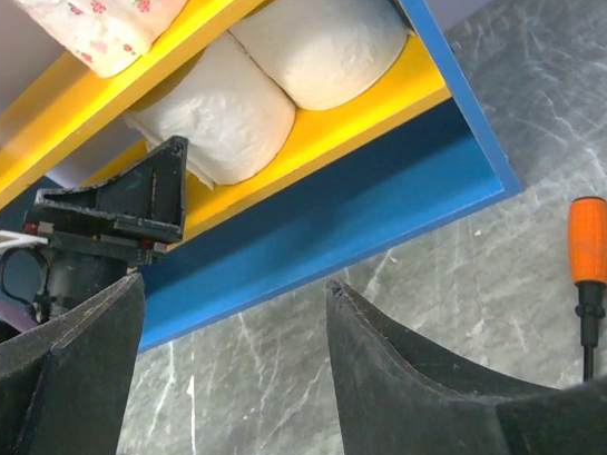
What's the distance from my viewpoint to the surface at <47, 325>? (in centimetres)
9.9cm
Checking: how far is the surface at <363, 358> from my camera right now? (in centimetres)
9.7cm
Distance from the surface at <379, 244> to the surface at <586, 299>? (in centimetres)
17.6cm
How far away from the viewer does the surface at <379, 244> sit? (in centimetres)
46.9cm
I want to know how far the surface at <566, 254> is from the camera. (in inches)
14.9in
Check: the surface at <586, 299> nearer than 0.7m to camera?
Yep
